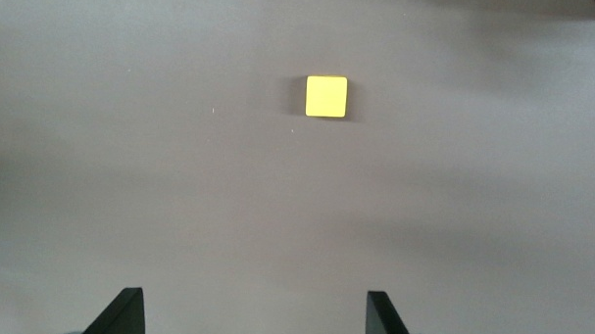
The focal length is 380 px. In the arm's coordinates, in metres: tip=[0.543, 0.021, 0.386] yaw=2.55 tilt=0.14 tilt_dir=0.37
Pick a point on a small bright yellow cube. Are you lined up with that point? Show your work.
Small bright yellow cube: pixel (325, 96)
Spot straight below the gripper: (294, 142)
Gap right in the image ≈ 0.042 m
Gap up in the image ≈ 0.068 m
Image right, in the arm's axes = (cos(yaw), sin(yaw)) = (cos(2.55), sin(2.55)) = (-0.830, 0.558)
Image up, in the arm's axes = (-sin(yaw), cos(yaw)) = (-0.558, -0.830)
Move = gap right * image right + gap up * image up = 0.042 * (-0.830, 0.558) + 0.068 * (-0.558, -0.830) = (-0.073, -0.033) m
New position = tip + move = (0.543, 0.021) + (-0.073, -0.033) = (0.470, -0.012) m
Distance to move = sqrt((-0.073)^2 + (-0.033)^2) = 0.080 m
Lined up (within 0.02 m)? 0.080 >= 0.02, so no
